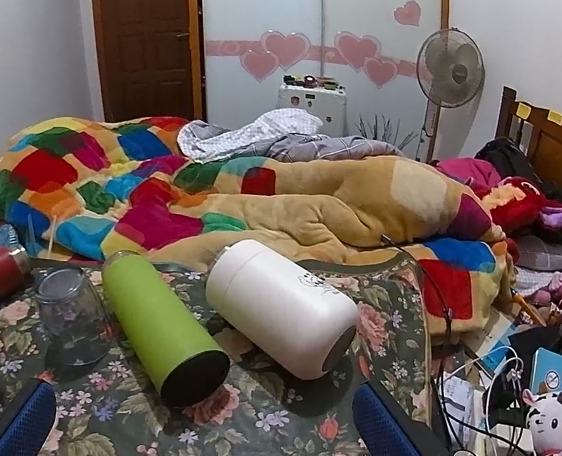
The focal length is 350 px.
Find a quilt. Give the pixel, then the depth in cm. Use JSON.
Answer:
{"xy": [213, 191], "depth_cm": 82.6}

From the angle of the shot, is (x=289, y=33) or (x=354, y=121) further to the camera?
(x=354, y=121)

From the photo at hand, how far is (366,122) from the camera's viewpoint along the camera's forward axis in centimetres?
215.3

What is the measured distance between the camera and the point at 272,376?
0.308 m

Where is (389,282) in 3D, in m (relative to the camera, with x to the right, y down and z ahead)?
(0.158, 0.072, 0.492)

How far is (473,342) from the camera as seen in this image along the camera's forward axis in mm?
618

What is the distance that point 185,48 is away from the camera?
2.415m

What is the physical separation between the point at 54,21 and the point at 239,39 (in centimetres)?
133.0

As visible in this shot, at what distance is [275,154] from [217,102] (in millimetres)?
1415

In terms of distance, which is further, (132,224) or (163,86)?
(163,86)

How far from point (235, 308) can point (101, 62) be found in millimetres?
2873

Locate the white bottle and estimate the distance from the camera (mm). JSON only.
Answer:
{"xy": [278, 307], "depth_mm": 287}

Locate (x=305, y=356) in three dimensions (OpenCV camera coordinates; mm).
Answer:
(22, 101, 269)

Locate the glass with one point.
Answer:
(70, 318)

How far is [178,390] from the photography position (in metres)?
0.249

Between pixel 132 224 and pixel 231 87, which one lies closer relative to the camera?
pixel 132 224

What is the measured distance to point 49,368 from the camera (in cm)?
27.6

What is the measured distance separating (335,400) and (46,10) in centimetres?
268.3

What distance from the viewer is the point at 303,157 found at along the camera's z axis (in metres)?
0.841

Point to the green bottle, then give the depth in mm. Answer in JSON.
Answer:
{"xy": [162, 331], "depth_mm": 268}

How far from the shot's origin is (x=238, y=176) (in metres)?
0.833
